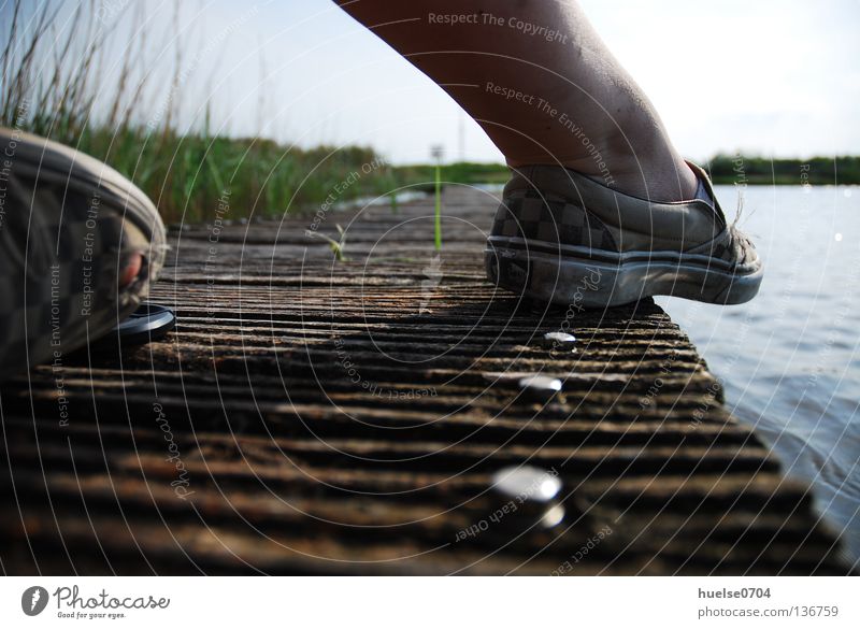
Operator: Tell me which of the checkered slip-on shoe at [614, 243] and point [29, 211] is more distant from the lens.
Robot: the checkered slip-on shoe at [614, 243]
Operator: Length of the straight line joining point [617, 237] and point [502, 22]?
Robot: 7.9 inches
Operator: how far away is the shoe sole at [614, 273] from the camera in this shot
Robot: 26.7 inches
